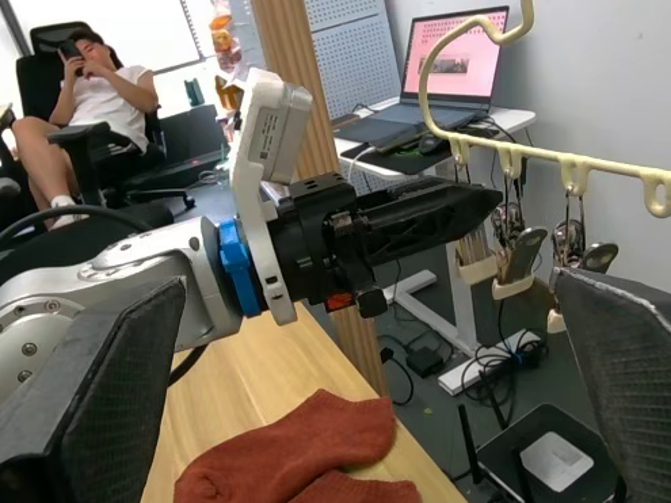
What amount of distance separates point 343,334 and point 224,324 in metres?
0.373

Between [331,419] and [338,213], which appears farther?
[331,419]

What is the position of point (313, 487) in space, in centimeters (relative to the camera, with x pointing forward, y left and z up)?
(40.1, 1.6, -17.7)

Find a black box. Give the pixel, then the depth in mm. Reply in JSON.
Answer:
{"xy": [563, 458], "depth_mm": 973}

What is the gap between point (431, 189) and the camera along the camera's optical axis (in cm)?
26.0

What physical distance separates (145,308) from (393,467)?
1.177 ft

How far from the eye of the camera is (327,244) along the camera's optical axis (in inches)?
9.98

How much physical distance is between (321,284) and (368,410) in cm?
22.2

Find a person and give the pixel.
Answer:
(96,99)

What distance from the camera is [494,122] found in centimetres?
111.7

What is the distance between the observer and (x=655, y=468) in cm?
7.6

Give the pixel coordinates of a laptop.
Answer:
(461,52)

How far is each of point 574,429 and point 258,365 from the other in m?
0.726

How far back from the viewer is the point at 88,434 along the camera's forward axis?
2.57 inches

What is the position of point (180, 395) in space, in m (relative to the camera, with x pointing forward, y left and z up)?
(0.552, 0.161, -0.149)

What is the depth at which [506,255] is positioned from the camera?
254mm

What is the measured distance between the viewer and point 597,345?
9.2cm

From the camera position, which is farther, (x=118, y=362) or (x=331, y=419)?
(x=331, y=419)

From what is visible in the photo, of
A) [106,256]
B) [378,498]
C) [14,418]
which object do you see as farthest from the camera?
[378,498]

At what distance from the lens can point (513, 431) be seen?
103.1cm
